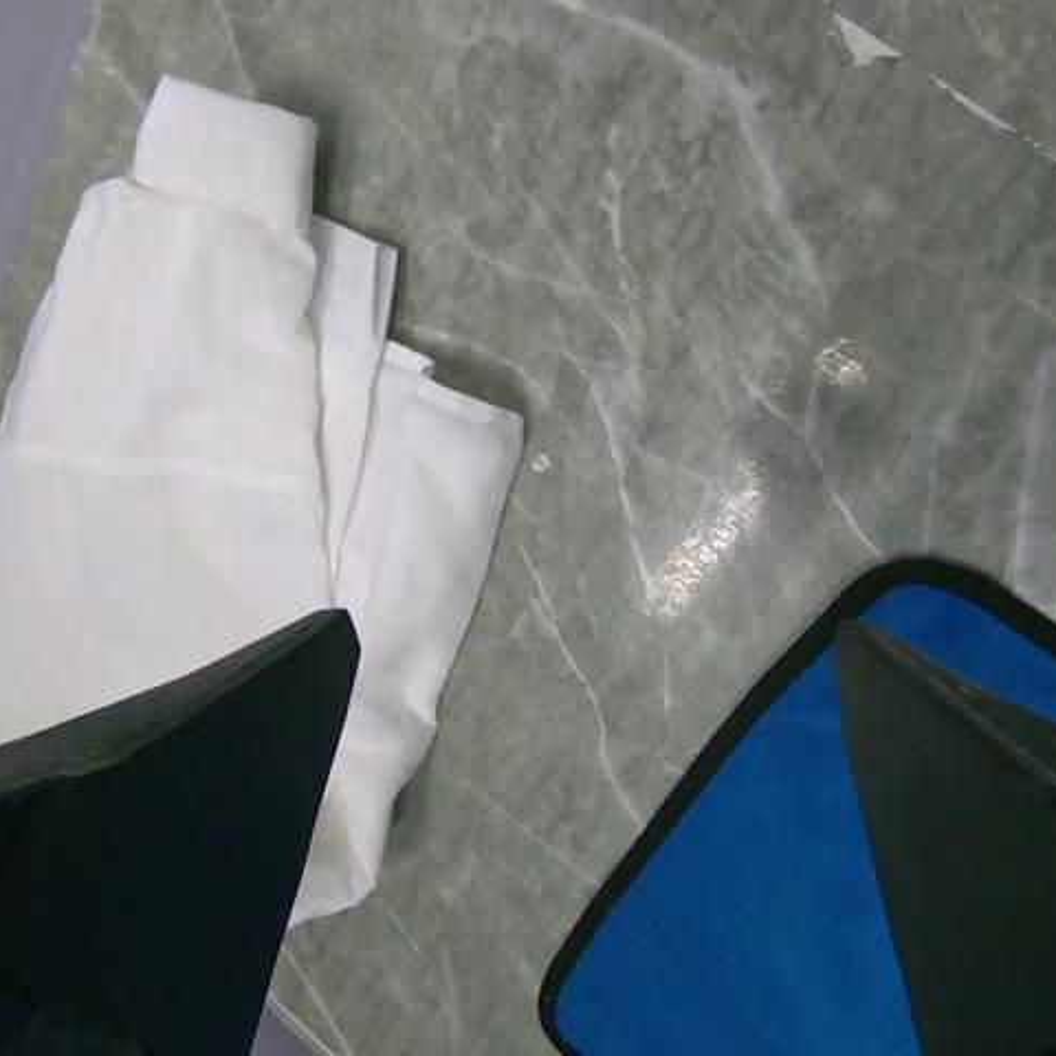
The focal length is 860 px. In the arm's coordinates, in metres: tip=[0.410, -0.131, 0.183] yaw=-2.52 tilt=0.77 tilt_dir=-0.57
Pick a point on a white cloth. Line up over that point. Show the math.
White cloth: at (221, 463)
Spot straight below the gripper: (773, 507)
Gap right in the image ≈ -0.222 m
Gap up in the image ≈ 0.009 m
Image right, in the arm's axes = (cos(yaw), sin(yaw)) = (cos(-2.52), sin(-2.52)) = (-0.813, -0.582)
Image up, in the arm's axes = (-sin(yaw), cos(yaw)) = (0.582, -0.813)
Move = gap right × image right + gap up × image up = -0.222 × (-0.813, -0.582) + 0.009 × (0.582, -0.813) = (0.186, 0.122) m
Goal = tip + move = (0.410, -0.131) + (0.186, 0.122) = (0.596, -0.009) m
Distance to move = √(0.186² + 0.122²) = 0.222 m
Lined up to begin with (within 0.02 m)? 0.222 ≥ 0.02, so no
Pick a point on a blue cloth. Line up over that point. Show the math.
Blue cloth: at (744, 947)
Spot straight below the gripper: (773, 507)
Gap right in the image ≈ -0.005 m
Gap up in the image ≈ -0.175 m
Image right, in the arm's axes = (cos(yaw), sin(yaw)) = (cos(-2.52), sin(-2.52)) = (-0.813, -0.582)
Image up, in the arm's axes = (-sin(yaw), cos(yaw)) = (0.582, -0.813)
Move = gap right × image right + gap up × image up = -0.005 × (-0.813, -0.582) + (-0.175) × (0.582, -0.813) = (-0.098, 0.145) m
Goal = tip + move = (0.410, -0.131) + (-0.098, 0.145) = (0.312, 0.014) m
Distance to move = √((-0.098)² + 0.145²) = 0.175 m
Lined up to begin with (within 0.02 m)? 0.175 ≥ 0.02, so no
